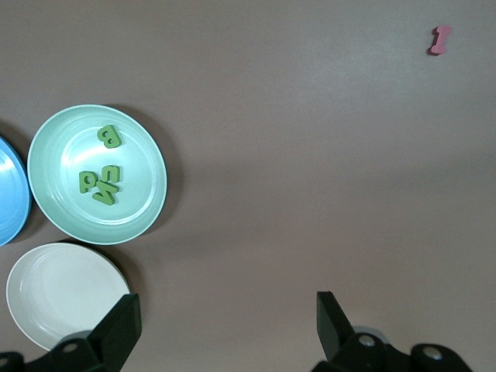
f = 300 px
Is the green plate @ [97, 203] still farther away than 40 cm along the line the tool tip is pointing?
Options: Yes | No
No
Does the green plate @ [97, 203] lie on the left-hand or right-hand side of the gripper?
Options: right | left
left
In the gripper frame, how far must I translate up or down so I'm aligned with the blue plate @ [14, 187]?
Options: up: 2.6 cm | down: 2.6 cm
up: 2.6 cm
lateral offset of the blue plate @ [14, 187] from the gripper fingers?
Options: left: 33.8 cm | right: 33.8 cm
left: 33.8 cm
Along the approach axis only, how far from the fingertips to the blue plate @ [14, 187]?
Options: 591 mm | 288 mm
288 mm
